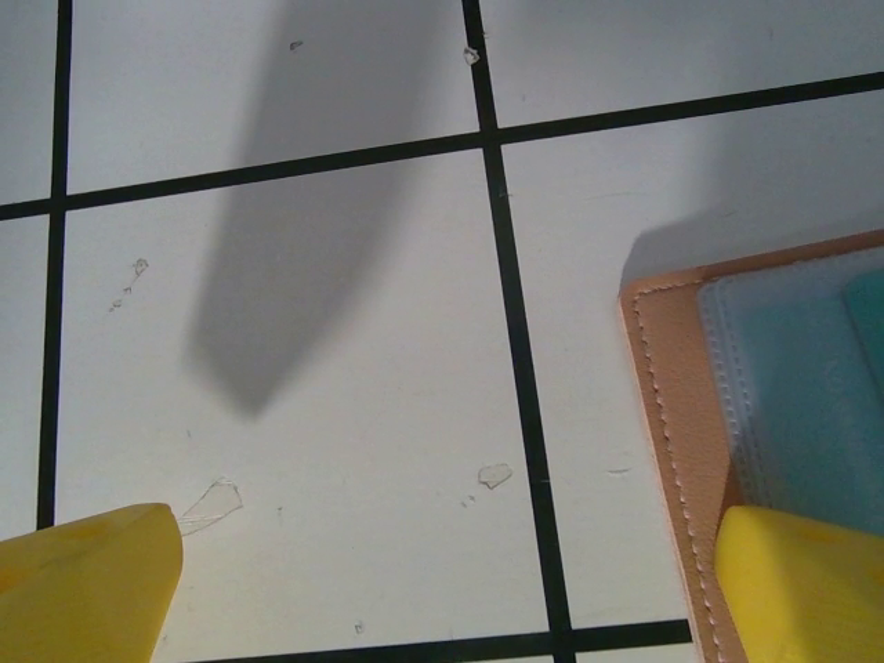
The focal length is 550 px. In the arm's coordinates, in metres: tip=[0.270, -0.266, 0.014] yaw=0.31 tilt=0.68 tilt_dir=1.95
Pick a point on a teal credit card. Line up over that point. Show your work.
Teal credit card: pixel (793, 332)
Going straight down, the gripper lands at: (449, 526)
Offset right in the picture ~ 0.063 m
Offset up in the picture ~ 0.035 m
Picture right, in the arm's axes = (cos(yaw), sin(yaw)) = (cos(0.31), sin(0.31)) = (0.952, 0.305)
Picture up, in the arm's axes = (-sin(yaw), cos(yaw)) = (-0.305, 0.952)
Move = offset right * picture right + offset up * picture up = 0.063 * (0.952, 0.305) + 0.035 * (-0.305, 0.952) = (0.049, 0.053) m
New position = tip + move = (0.270, -0.266) + (0.049, 0.053) = (0.319, -0.213) m
Distance to move = sqrt(0.049**2 + 0.053**2) = 0.072 m
Lined up to begin with (within 0.02 m)? 0.072 >= 0.02, so no
